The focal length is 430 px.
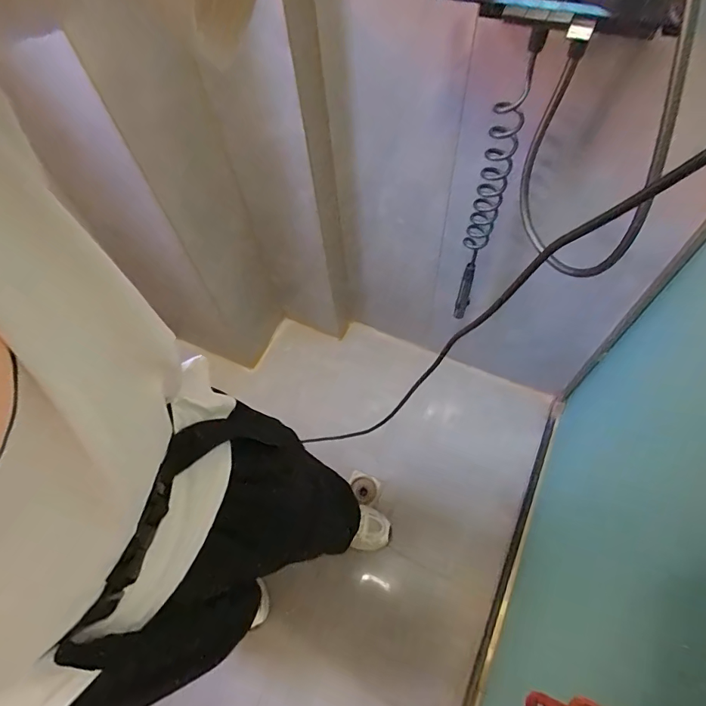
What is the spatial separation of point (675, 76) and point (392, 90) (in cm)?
41.7

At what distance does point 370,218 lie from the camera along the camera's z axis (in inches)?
41.78

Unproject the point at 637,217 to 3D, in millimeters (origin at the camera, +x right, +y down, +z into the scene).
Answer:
(382, -182, 582)

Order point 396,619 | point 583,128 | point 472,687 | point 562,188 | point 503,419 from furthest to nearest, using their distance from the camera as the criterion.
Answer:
point 503,419
point 396,619
point 472,687
point 562,188
point 583,128

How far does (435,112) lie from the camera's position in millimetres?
724

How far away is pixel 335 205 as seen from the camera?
43.25 inches

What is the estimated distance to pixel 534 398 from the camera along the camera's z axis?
53.00 inches

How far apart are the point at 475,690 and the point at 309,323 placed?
1.094 metres

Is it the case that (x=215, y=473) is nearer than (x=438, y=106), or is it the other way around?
(x=215, y=473)

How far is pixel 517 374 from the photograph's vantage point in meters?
1.336

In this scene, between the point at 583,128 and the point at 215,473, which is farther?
the point at 583,128

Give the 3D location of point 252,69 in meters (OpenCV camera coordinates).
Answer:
(-0.184, -0.521, 0.798)

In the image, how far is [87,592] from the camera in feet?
0.924

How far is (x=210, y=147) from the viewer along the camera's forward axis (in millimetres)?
963

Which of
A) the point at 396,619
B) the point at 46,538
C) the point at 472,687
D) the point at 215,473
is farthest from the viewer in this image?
the point at 396,619

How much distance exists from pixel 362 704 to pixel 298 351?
3.255ft

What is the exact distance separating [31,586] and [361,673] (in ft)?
3.610

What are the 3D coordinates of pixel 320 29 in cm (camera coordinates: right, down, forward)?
(-5.7, -56.1, 75.3)

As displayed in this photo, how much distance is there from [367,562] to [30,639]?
1.077m

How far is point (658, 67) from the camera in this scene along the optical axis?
0.557 m

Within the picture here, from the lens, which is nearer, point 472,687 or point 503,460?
point 472,687

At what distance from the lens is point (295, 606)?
1.194 meters

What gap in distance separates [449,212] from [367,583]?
38.70 inches
